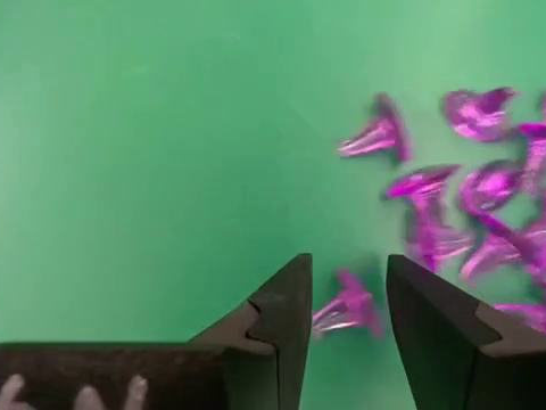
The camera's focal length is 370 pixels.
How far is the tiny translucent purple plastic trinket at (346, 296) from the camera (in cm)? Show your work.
Physical size ≈ 1.8 cm
Edge pixels: (346, 271), (346, 327)
Size in pixels = 327 - 271 = 56 px
Depth = focal length × physical size / size in pixels = 370 × 1.8 / 56 = 11.9 cm
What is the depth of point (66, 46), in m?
0.129
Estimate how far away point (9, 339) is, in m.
0.114
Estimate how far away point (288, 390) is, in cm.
6.7
